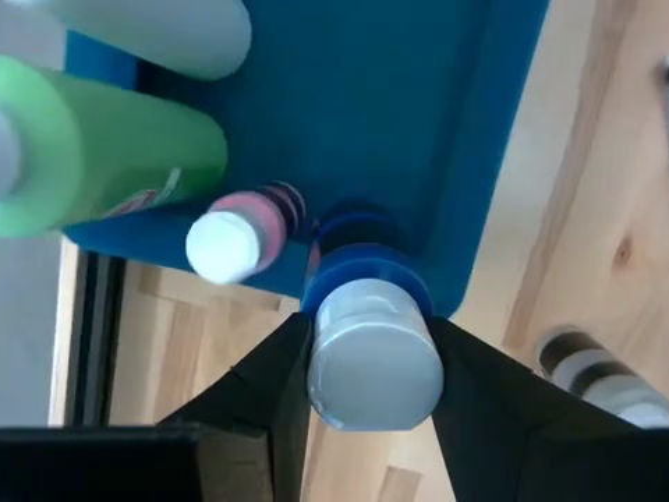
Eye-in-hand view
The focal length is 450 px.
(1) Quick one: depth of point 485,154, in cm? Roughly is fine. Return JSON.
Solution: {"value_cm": 20}
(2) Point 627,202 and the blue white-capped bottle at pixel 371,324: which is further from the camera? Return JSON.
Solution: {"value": "point 627,202"}
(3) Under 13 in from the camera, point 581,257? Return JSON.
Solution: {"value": true}
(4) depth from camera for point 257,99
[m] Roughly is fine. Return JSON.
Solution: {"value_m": 0.24}
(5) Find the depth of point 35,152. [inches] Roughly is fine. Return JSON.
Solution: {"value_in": 5}
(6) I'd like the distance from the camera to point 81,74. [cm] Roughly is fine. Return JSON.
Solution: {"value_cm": 20}
